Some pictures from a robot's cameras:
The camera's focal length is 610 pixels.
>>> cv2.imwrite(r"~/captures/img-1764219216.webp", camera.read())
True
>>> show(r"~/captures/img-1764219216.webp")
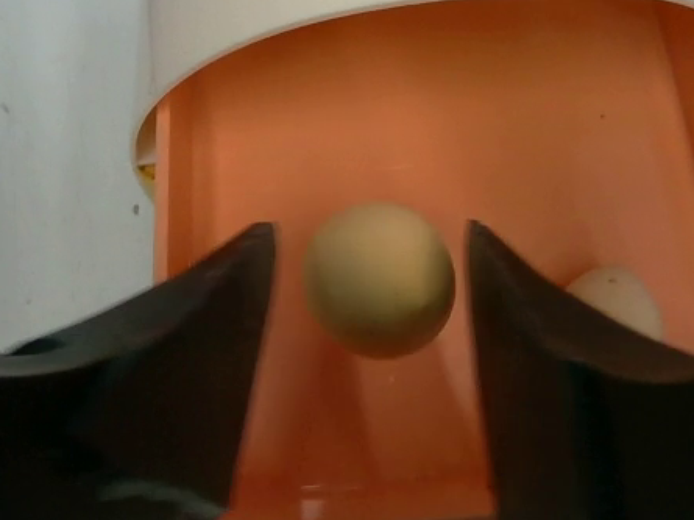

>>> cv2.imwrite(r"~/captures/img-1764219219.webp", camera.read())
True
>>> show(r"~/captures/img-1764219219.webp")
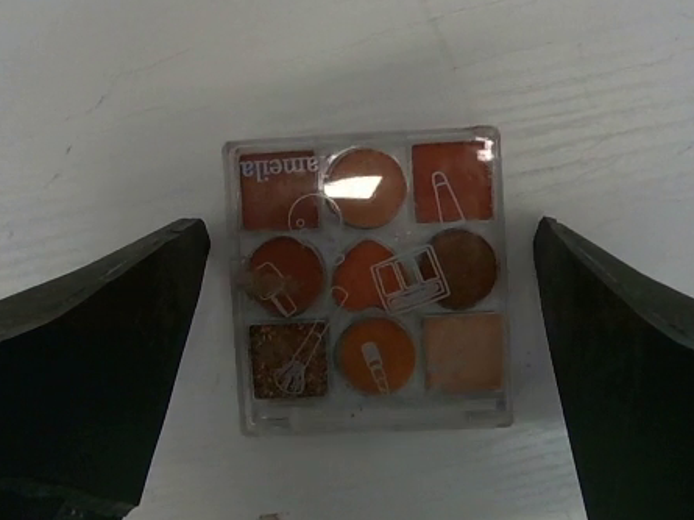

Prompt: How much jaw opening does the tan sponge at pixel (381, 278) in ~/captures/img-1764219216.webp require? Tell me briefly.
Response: About 0.036 meters, judging by the image.

